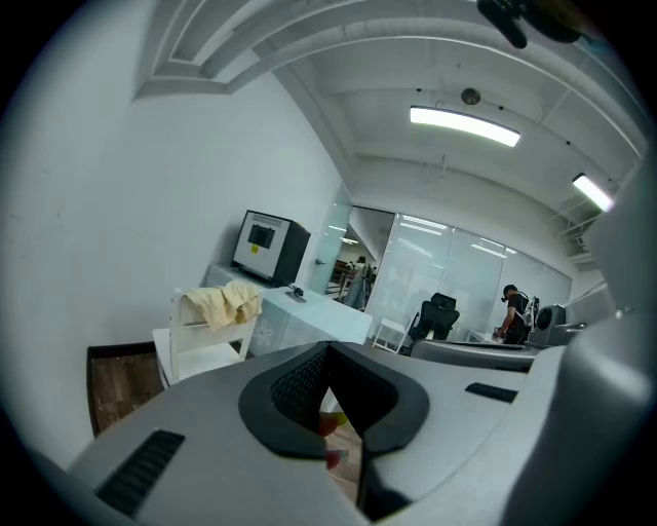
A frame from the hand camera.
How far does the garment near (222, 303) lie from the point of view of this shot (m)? 0.438 meters
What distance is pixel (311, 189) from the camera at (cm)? 188.6 centimeters
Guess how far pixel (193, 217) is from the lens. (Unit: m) 0.854 meters
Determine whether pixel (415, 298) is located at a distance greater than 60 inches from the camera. yes
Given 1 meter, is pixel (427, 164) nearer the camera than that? no
